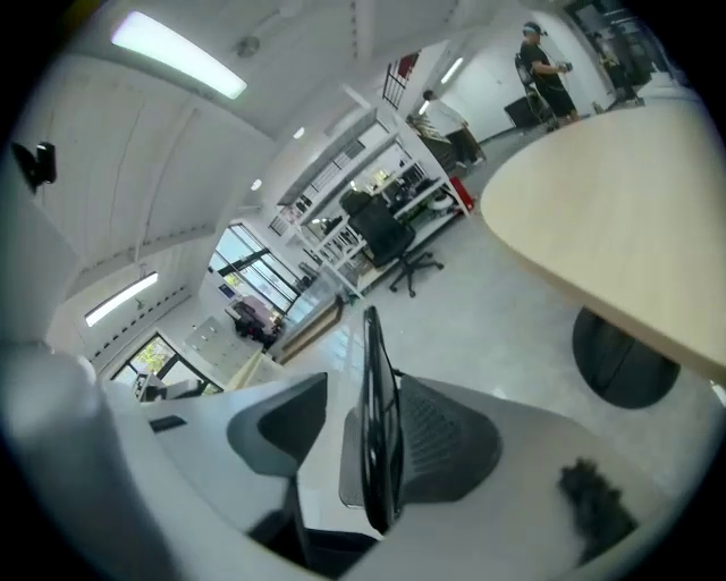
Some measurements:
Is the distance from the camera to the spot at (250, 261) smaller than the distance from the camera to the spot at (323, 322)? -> no
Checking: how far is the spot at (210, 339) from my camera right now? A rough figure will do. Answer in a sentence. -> Relative to the camera, the spot at (210, 339) sits at a depth of 2.7 m.
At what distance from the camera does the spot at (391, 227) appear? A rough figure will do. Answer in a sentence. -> The range from the camera to the spot at (391, 227) is 1.9 m.
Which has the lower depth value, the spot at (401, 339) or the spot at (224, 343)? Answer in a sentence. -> Looking at the spot at (401, 339) and the spot at (224, 343), the camera sits closer to the spot at (401, 339).
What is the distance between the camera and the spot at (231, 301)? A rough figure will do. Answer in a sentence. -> The scene depth at the spot at (231, 301) is 4.0 m.
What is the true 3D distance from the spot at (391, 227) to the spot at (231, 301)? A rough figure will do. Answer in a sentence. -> Going straight from the spot at (391, 227) to the spot at (231, 301) covers 4.6 m.
